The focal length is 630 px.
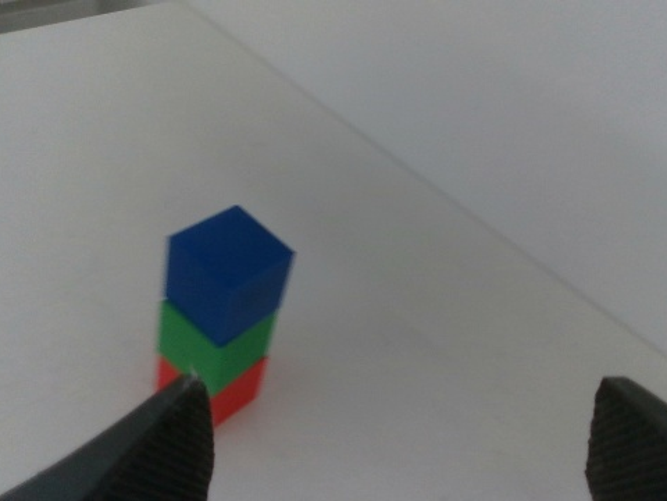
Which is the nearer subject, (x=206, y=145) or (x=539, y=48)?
(x=539, y=48)

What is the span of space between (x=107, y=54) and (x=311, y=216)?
0.980ft

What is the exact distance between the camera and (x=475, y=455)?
0.480m

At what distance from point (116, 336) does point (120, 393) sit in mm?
48

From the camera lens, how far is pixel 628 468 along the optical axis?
101mm

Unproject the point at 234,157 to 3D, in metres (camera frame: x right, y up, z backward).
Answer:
(-0.098, 0.092, -0.633)

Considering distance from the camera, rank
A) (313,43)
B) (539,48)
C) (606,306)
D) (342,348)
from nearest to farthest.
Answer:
1. (342,348)
2. (539,48)
3. (606,306)
4. (313,43)

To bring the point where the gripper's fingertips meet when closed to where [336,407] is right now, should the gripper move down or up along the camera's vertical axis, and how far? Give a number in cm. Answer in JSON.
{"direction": "down", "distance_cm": 8.8}

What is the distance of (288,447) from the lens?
449 millimetres

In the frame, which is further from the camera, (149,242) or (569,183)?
(569,183)

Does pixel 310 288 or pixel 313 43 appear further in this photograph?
pixel 313 43

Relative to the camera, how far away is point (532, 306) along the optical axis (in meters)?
0.601

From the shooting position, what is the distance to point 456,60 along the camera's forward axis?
2.035 feet

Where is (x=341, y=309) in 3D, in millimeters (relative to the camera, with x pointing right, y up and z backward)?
(7, -51, -541)

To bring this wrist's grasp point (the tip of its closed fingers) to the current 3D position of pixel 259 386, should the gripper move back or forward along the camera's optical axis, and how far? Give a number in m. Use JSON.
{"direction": "forward", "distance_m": 0.348}

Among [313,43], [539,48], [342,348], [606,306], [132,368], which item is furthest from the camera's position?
[313,43]

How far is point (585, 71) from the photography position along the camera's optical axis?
1.770ft

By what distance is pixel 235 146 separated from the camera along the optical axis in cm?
64.5

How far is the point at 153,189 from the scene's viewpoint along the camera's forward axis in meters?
0.580

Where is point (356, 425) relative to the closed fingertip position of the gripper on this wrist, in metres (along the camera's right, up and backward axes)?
(0.004, -0.100, -0.356)

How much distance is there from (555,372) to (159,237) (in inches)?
14.45

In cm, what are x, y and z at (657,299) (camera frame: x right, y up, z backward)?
(31.0, -4.7, -58.6)

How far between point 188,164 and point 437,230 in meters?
0.253

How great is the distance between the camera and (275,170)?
2.084ft

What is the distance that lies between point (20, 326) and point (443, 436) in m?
0.322

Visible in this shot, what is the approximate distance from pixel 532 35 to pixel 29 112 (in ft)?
1.544

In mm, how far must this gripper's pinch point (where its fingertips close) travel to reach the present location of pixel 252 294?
248
